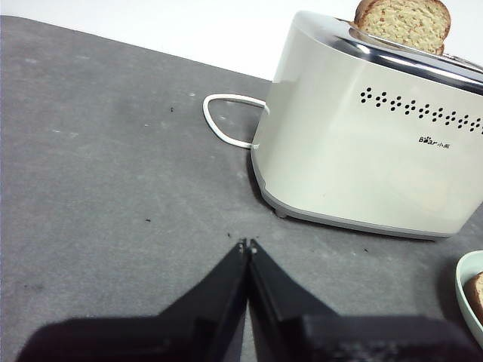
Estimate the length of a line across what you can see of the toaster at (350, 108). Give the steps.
True size ≈ 18.2 cm
Edges: (329, 225), (365, 34)
Size in pixels = √((365 - 329)² + (225 - 34)²) = 194 px
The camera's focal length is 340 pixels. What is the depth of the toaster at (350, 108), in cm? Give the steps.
Depth = focal length × true size / size in pixels = 340 × 18.2 / 194 = 31.9 cm
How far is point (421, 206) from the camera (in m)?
0.35
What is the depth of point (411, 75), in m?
0.27
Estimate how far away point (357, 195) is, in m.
0.33
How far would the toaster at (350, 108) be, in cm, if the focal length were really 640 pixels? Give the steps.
Depth = focal length × true size / size in pixels = 640 × 18.2 / 194 = 60.0 cm
